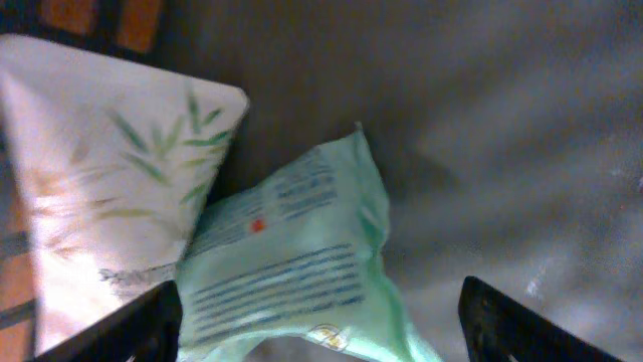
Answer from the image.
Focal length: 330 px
**Question:** If the mint-green packet located at (x=282, y=277) were shoved sideways into the leaf-print packet located at (x=122, y=126), which side of the mint-green packet located at (x=282, y=277) would take the hit, right or left, as the camera sees it?
**Answer:** left

**Question:** In a mirror-image copy of this photo, is the leaf-print packet located at (x=122, y=126) to the right or left of the mint-green packet located at (x=282, y=277)?
**Answer:** right

**Question:** Viewed upside down, would the mint-green packet located at (x=282, y=277) look higher in the photo than the leaf-print packet located at (x=122, y=126)?
**Answer:** yes

